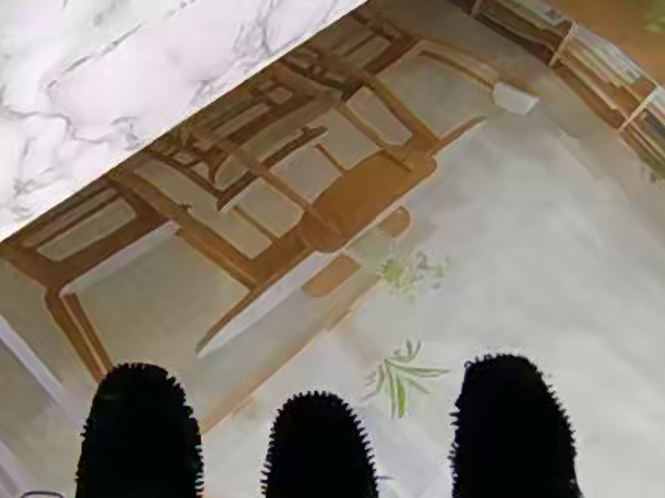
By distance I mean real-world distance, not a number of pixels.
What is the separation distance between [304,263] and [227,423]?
0.176 metres

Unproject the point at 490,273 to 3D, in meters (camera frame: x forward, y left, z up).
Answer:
(0.818, -0.156, -0.026)

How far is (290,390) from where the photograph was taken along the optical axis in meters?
0.713

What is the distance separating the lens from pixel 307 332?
0.745m

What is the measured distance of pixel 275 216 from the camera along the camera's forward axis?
809 millimetres

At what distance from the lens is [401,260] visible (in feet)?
2.645

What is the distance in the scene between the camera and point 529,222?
86.4 centimetres

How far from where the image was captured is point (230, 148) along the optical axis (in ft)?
2.785

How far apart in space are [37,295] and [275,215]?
233 millimetres

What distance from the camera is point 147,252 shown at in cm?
76.4

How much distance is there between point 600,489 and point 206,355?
1.220 ft

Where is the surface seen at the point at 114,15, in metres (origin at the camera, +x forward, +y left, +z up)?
(0.357, 0.092, 0.097)

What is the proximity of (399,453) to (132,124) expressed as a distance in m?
0.378

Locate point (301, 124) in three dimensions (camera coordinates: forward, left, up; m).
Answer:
(0.882, 0.033, 0.128)

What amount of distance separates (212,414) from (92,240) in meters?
0.202

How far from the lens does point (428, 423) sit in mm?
722

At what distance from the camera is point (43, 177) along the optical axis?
1.447 ft

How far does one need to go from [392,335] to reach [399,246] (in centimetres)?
10.0
